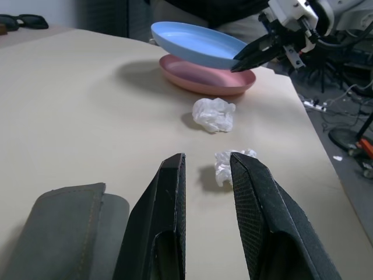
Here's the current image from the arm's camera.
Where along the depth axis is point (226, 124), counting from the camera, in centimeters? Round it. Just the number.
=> 32
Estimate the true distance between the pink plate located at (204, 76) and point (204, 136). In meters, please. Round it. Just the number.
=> 0.20
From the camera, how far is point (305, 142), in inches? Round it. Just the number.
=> 13
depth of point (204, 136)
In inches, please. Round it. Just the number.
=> 12
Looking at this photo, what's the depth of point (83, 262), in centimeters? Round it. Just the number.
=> 13
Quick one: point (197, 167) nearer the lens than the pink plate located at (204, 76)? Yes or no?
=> Yes
